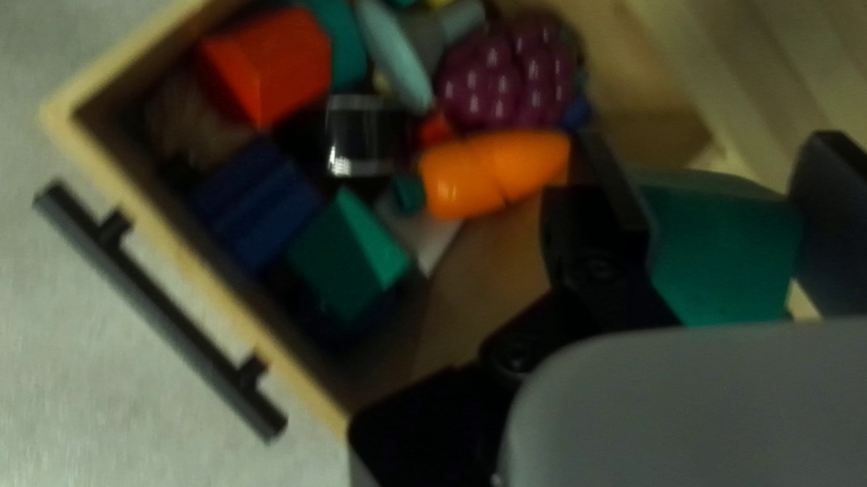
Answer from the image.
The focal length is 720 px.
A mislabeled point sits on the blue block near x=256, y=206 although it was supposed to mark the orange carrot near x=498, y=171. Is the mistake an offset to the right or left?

left

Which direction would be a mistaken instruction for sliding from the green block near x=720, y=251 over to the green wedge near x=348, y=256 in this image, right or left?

right

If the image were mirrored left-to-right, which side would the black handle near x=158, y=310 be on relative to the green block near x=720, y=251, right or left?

right

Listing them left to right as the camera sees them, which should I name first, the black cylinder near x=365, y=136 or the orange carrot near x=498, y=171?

the black cylinder

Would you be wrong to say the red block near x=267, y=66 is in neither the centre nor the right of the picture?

no

